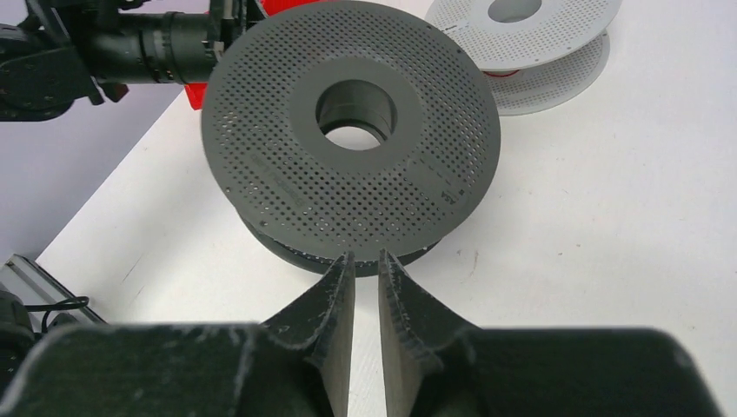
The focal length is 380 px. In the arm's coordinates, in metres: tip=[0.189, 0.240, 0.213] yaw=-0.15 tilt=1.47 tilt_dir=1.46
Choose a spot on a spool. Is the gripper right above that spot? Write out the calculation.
Spool: pixel (341, 64)
Spot straight below the gripper: (451, 359)
Offset right in the picture ≈ -0.026 m
Offset up in the picture ≈ 0.160 m
Picture right, in the arm's axes = (cos(yaw), sin(yaw)) = (cos(-0.15), sin(-0.15)) = (0.989, -0.149)
Picture up, in the arm's axes = (-sin(yaw), cos(yaw)) = (0.149, 0.989)
Move = offset right × picture right + offset up × picture up = -0.026 × (0.989, -0.149) + 0.160 × (0.149, 0.989) = (-0.002, 0.162) m
Target = tip + move = (0.189, 0.240) + (-0.002, 0.162) = (0.187, 0.402) m
Length of the move = √((-0.002)² + 0.162²) = 0.162 m
Lined up (within 0.02 m)? 0.162 ≥ 0.02, so no
